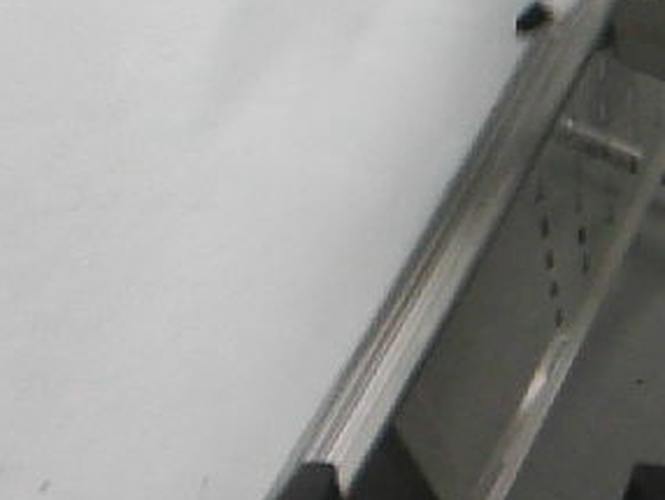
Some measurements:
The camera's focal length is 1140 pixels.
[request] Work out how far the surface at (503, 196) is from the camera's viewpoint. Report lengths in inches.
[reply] 12.7
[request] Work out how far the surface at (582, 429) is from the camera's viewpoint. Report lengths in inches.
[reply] 44.8
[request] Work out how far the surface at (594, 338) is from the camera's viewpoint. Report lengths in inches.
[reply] 46.2
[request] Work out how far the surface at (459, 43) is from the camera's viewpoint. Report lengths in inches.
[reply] 12.6
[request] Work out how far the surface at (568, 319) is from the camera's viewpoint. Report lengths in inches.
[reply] 28.1
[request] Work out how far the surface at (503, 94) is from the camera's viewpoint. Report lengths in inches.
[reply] 12.9
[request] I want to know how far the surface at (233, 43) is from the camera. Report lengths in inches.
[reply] 11.2
